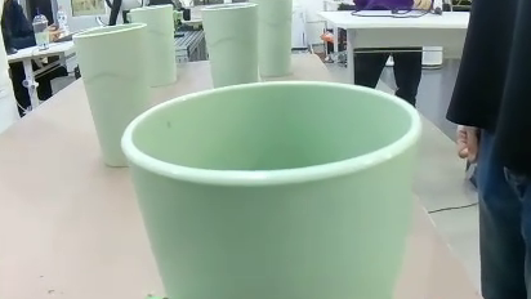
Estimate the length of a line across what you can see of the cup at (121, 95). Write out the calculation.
Real size ≈ 7.3 cm
Endpoints: (87, 100), (149, 91)
Size in the image = sqrt((149 - 87)^2 + (100 - 91)^2) = 63 px
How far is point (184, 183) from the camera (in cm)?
10.4
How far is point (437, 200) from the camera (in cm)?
224.8
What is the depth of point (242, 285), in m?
0.113
